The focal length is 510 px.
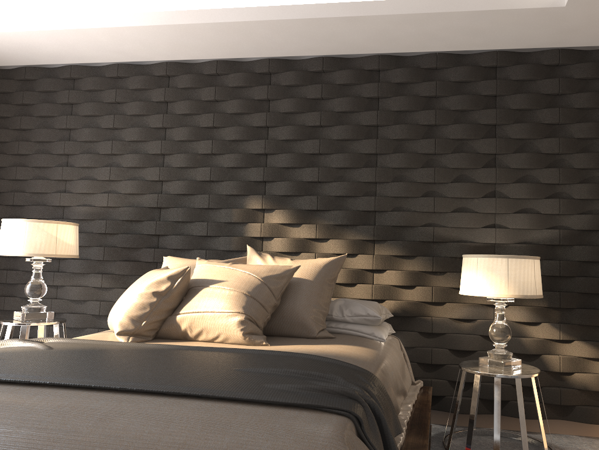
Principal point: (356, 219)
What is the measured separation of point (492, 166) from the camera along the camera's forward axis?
11.3 ft

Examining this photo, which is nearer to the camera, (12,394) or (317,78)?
(12,394)

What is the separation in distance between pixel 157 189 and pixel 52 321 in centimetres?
112

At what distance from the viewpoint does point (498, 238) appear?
3.35 m

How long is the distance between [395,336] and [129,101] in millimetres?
2630

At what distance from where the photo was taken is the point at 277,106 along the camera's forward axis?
3.71 m

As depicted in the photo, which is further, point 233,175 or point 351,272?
point 233,175

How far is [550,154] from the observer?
338cm

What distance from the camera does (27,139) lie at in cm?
403

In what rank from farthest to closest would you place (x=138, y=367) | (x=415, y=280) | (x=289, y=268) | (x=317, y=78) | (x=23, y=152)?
(x=23, y=152) > (x=317, y=78) > (x=415, y=280) > (x=289, y=268) > (x=138, y=367)

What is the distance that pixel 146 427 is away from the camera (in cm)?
145

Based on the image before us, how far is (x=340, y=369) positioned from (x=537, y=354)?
1.76 metres

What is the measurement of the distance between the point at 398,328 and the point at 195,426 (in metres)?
2.13

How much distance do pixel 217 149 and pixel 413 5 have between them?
5.55 feet

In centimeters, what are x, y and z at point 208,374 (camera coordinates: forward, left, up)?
(179, 51, -54)

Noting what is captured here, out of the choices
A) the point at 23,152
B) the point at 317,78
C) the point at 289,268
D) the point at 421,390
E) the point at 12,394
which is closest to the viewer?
the point at 12,394

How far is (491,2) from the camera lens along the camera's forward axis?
2.95 meters

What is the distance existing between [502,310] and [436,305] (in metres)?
0.57

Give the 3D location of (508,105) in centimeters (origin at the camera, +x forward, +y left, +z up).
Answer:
(345, -102, 77)

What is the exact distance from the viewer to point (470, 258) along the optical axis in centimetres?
288

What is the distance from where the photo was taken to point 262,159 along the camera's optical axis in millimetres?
3704

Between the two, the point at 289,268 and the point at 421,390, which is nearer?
the point at 289,268

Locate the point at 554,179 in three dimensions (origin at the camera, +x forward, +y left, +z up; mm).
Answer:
(3332, -1287, 264)
